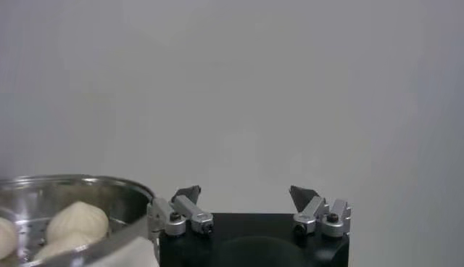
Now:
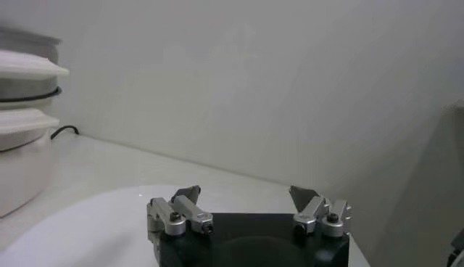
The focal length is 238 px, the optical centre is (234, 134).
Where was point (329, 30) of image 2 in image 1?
[443, 128]
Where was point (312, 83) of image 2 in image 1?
[433, 192]
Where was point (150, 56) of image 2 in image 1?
[234, 173]
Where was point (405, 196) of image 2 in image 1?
out of view
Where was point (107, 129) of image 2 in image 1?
hidden
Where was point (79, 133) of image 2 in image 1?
hidden
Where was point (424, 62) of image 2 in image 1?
out of view
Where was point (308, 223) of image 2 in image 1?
on the gripper
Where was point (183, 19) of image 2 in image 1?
[265, 136]
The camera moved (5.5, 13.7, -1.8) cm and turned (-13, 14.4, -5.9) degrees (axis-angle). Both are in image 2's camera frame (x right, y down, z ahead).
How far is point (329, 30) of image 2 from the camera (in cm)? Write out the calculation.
In image 1: (443, 128)
Lens distortion: small
With the camera's turn undone = (443, 128) rotated by (13, -14.4, 5.9) degrees = (360, 94)
Disparity in y = 94 - 30 = 64 px
Pixels from centre = 94 - 134 = -40 px
Depth = (focal length * move down - pixels from centre * move ahead) / disparity = (238 * 13.7 - (-40) * (-1.8)) / 64 = (3260.6 - 72) / 64 = 3188.6 / 64 = 49.8 cm
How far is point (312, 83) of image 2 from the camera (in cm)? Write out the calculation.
In image 1: (433, 192)
Lens distortion: small
With the camera's turn undone = (433, 192) rotated by (13, -14.4, 5.9) degrees = (340, 146)
Disparity in y = 146 - 83 = 63 px
Pixels from centre = 146 - 134 = 12 px
Depth = (focal length * move down - pixels from centre * move ahead) / disparity = (238 * 13.7 - 12 * (-1.8)) / 63 = (3260.6 - (-21.6)) / 63 = 3282.2 / 63 = 52.1 cm
